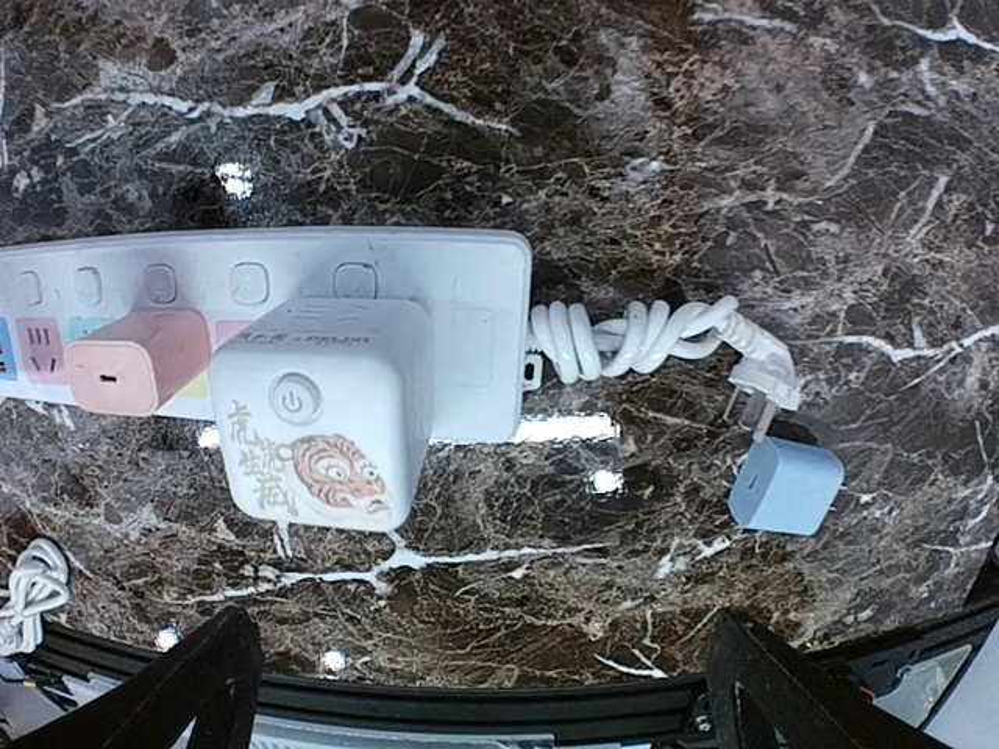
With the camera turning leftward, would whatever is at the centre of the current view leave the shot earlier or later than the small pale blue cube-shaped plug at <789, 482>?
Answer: later
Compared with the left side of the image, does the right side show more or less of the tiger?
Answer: less
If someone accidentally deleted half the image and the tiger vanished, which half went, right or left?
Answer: left
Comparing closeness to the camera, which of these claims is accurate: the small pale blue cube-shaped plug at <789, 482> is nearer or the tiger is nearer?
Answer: the tiger is nearer
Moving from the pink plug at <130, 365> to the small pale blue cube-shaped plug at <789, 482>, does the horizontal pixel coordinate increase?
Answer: yes
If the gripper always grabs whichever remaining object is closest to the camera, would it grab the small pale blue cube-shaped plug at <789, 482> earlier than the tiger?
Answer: no
